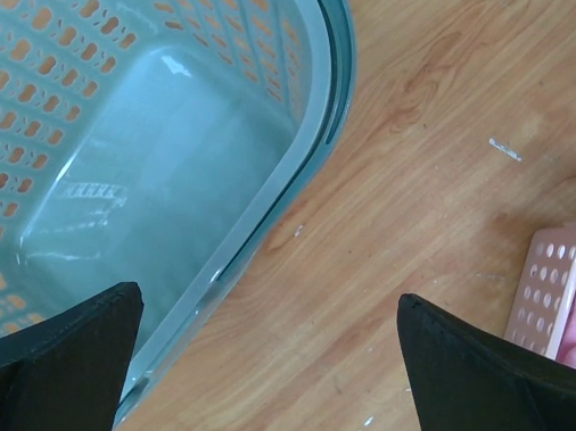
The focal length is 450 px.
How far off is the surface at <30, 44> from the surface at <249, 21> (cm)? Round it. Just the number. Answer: 14
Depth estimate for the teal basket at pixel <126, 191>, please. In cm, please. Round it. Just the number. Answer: 35
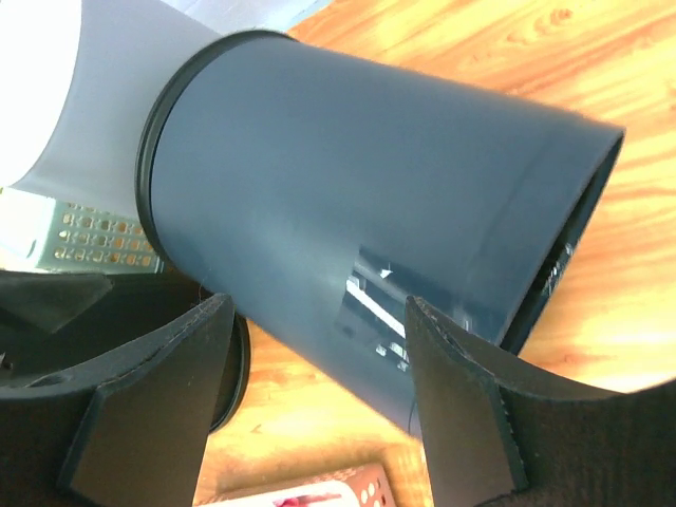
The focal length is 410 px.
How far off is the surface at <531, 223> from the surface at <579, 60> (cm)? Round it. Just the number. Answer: 27
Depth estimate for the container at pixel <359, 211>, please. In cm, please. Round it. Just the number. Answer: 21
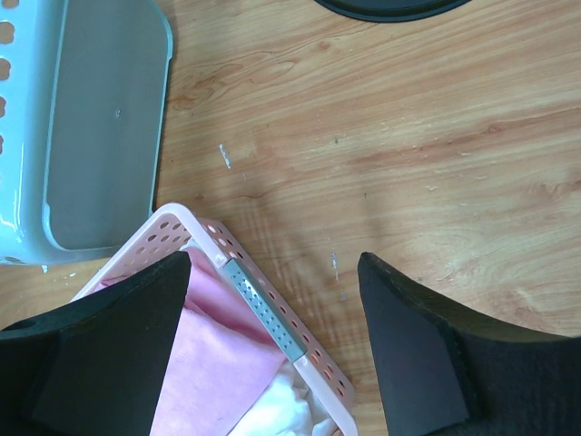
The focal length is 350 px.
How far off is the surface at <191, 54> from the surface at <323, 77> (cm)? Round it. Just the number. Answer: 14
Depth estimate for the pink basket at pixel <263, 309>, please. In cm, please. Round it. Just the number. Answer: 23
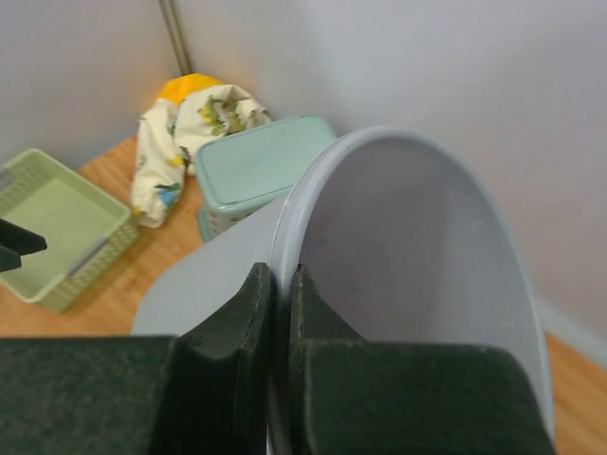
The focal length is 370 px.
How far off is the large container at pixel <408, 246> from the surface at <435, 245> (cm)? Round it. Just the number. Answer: 2
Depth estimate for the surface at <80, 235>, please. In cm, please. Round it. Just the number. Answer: 71
